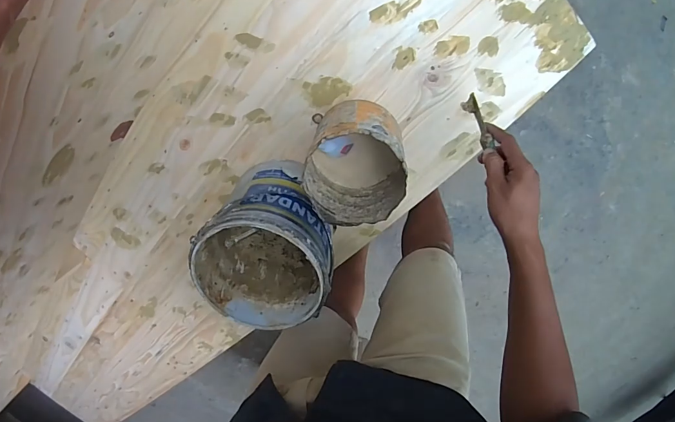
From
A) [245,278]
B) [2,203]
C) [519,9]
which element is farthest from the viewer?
[245,278]

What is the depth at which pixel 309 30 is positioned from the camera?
1.667ft

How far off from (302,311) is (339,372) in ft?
0.329

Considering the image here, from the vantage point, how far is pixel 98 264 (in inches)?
29.89

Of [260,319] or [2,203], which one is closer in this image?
[2,203]

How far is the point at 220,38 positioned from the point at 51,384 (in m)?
1.389

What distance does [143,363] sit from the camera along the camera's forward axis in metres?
0.930

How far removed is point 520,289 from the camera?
397mm

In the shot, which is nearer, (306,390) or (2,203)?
(2,203)

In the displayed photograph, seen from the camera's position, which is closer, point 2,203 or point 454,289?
point 2,203

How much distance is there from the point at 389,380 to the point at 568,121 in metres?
0.929

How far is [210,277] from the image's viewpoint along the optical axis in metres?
0.537

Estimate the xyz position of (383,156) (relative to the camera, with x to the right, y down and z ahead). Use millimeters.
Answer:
(66, -78, 570)

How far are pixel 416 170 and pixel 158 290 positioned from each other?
1.883 feet

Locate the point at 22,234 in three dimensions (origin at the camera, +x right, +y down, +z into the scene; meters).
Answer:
(-0.386, 0.024, 0.385)

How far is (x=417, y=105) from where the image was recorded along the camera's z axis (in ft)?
1.799

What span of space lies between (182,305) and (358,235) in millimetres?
410

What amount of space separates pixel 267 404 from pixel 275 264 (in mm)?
248

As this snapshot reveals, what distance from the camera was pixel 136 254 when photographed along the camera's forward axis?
2.393 feet

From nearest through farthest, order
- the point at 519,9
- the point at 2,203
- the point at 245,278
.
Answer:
1. the point at 2,203
2. the point at 519,9
3. the point at 245,278

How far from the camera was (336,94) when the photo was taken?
21.55 inches

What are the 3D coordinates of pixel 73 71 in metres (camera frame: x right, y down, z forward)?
(-0.216, -0.123, 0.269)

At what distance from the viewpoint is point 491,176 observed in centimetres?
42.6
